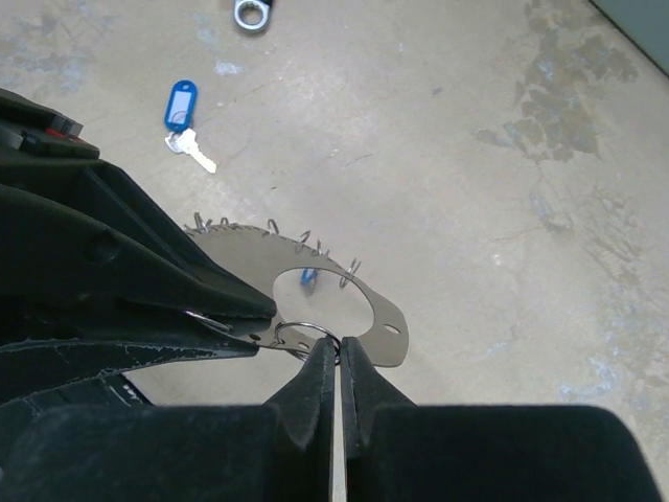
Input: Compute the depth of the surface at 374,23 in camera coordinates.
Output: About 42.3 cm.
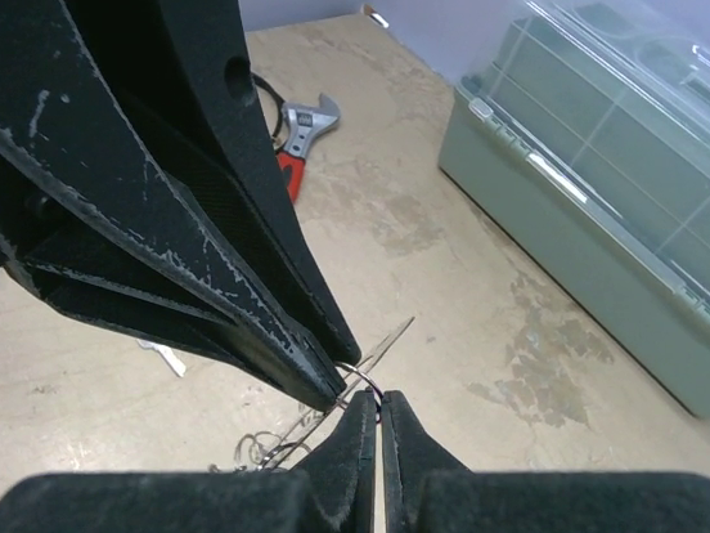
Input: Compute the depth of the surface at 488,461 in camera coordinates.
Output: About 44.0 cm.
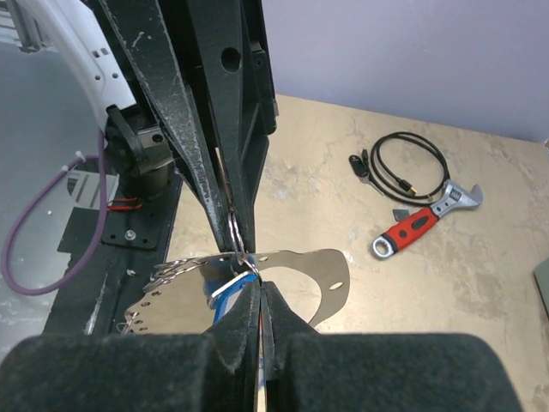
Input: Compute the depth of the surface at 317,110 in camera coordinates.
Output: About 70.2 cm.
